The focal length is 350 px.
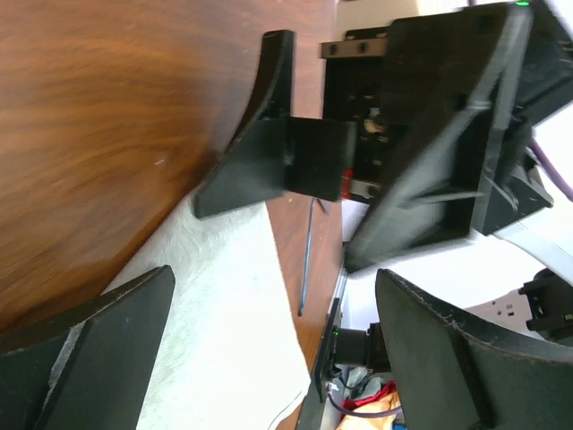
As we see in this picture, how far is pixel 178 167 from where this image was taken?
0.603 feet

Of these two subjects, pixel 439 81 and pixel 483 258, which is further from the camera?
pixel 483 258

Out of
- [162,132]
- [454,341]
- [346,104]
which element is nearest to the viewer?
[454,341]

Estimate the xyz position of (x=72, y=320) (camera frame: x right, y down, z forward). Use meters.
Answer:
(-0.056, 0.026, 0.087)

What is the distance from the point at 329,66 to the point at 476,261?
2.435ft

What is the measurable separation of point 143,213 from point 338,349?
520 millimetres

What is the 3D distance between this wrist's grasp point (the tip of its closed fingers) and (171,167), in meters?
0.079

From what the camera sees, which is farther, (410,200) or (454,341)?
(410,200)

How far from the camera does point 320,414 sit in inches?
22.71

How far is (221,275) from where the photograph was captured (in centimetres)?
22.1

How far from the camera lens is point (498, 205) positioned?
0.848ft

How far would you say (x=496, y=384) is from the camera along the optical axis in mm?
63

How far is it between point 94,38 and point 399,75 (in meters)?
0.135

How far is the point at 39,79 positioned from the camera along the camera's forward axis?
11.0cm

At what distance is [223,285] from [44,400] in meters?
0.154

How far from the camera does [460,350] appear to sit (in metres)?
0.076

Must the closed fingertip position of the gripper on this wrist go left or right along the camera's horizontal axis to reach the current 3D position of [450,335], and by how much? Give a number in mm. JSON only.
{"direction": "right", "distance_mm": 45}

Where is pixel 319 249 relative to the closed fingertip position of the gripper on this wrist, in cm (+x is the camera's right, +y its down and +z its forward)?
(5.0, 2.5, 39.9)

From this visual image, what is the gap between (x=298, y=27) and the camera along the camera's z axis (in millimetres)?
386

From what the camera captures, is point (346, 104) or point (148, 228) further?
point (346, 104)

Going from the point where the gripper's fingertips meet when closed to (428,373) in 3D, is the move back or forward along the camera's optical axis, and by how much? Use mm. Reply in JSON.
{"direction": "back", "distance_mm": 56}

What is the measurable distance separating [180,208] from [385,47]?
135 mm

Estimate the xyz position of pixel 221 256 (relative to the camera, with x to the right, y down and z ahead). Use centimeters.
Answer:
(-4.5, 2.4, 22.1)

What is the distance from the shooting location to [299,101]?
0.399 metres

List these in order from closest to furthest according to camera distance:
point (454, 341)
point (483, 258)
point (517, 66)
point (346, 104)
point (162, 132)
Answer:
point (454, 341) < point (517, 66) < point (162, 132) < point (346, 104) < point (483, 258)

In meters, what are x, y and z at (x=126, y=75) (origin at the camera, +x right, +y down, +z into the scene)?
(-0.070, -0.060, 0.146)
